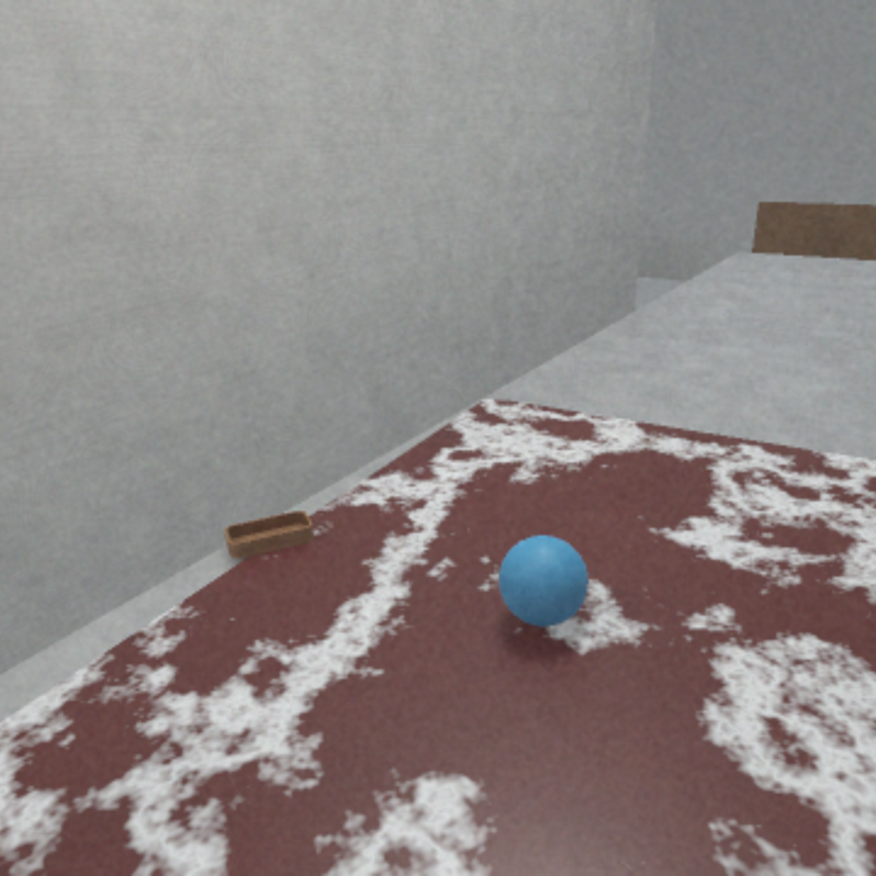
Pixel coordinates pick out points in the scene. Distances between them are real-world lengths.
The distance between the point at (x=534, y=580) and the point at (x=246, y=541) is 23.2 centimeters.
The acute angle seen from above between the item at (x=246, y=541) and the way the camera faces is 67°.
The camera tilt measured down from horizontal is 23°.
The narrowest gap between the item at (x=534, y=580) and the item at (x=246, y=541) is 17.1 centimeters.
